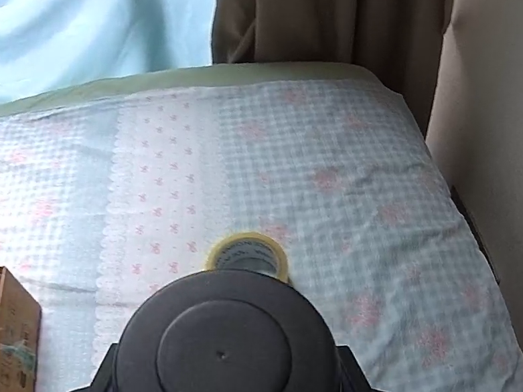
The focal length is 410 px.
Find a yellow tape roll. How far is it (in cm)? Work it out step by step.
Pixel: (250, 250)
Edge pixels: (213, 247), (286, 259)
Size in pixels = √((286 - 213)² + (259 - 247)²) = 74 px
True size ≈ 8.7 cm
Distance = focal length × true size / size in pixels = 410 × 8.7 / 74 = 48.2 cm
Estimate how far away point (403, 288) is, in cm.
46.6
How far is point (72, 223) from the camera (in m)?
0.574
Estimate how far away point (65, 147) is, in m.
0.676
